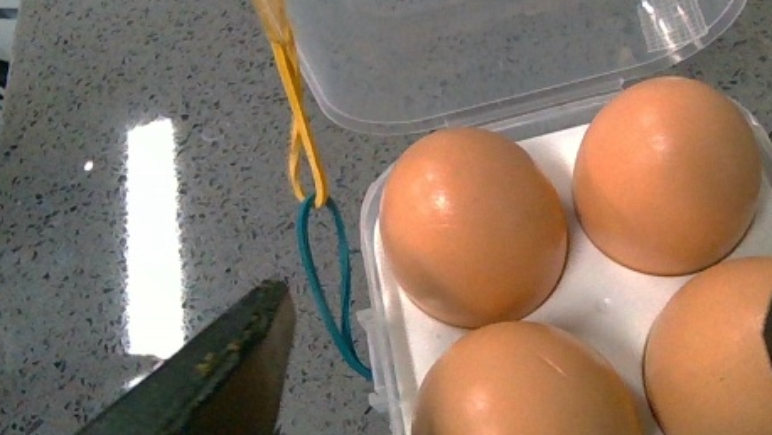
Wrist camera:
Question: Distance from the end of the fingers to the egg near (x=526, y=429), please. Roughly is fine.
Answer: It measures 0.03 m.

